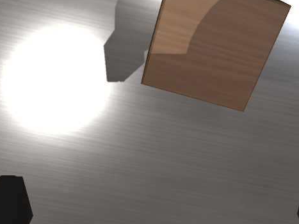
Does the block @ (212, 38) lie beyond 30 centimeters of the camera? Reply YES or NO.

NO

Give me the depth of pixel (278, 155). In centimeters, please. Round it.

17 centimeters

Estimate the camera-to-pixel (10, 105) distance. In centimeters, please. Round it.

17 centimeters

